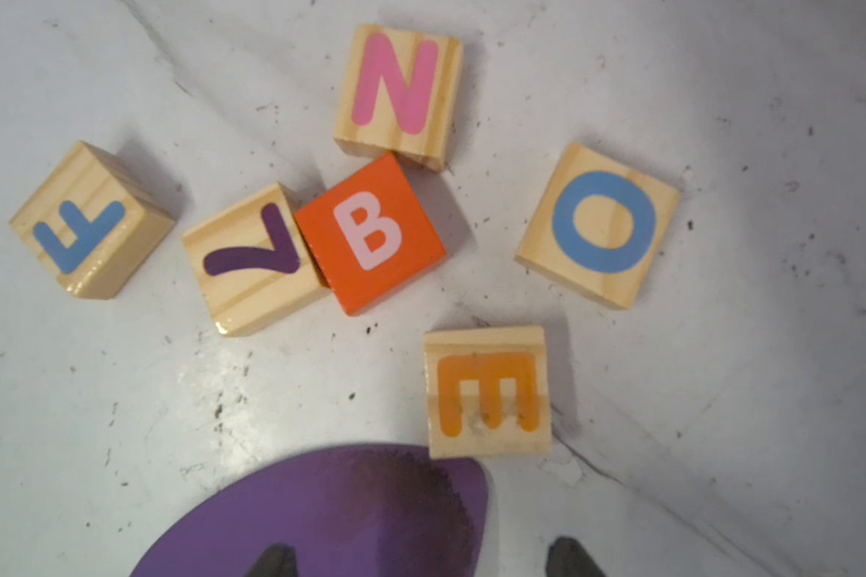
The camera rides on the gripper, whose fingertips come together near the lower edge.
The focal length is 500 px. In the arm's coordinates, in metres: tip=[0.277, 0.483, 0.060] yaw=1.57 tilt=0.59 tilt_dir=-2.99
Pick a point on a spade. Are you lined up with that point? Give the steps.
Spade: at (368, 507)
Spot straight below the gripper: (428, 523)
Error right in the image ~ -0.016 m
Error up in the image ~ 0.003 m
Image right, in the arm's axes = (cos(yaw), sin(yaw)) = (cos(1.57), sin(1.57)) = (0.001, 1.000)
Image up, in the arm's axes = (-sin(yaw), cos(yaw)) = (-1.000, 0.001)
Move = error right * image right + error up * image up = -0.016 * (0.001, 1.000) + 0.003 * (-1.000, 0.001) = (-0.003, -0.016) m
New position = tip + move = (0.277, 0.483) + (-0.003, -0.016) = (0.274, 0.467) m
Length of the move = sqrt((-0.003)**2 + (-0.016)**2) = 0.016 m
Lined up (within 0.02 m)? 0.016 < 0.02, so yes
